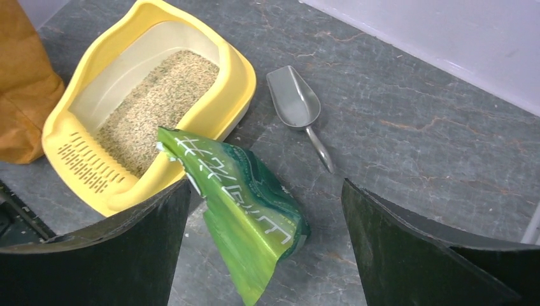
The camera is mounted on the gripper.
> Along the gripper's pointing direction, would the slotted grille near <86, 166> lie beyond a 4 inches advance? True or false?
true
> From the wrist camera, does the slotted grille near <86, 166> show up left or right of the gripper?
left
